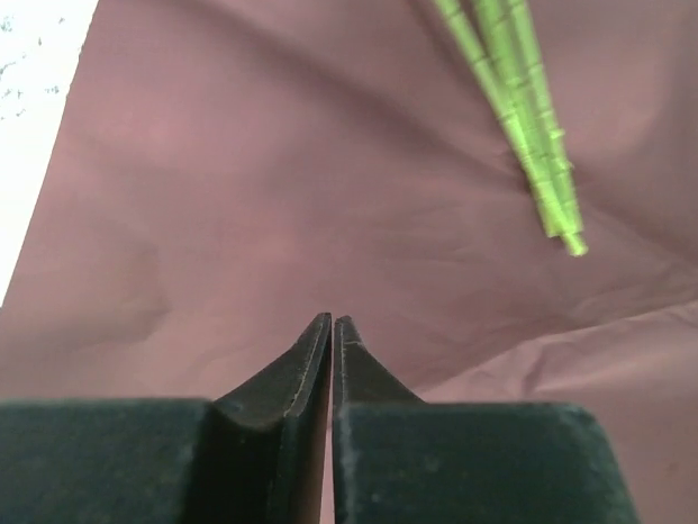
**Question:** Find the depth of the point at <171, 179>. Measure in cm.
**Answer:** 21.7 cm.

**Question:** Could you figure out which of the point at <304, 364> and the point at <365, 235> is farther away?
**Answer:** The point at <365, 235>.

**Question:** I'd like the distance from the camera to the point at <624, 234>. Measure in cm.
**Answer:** 25.4 cm.

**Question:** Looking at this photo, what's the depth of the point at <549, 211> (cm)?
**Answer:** 23.9 cm.

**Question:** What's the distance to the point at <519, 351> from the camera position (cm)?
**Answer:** 27.9 cm.

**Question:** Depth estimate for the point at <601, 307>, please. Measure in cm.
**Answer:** 27.3 cm.

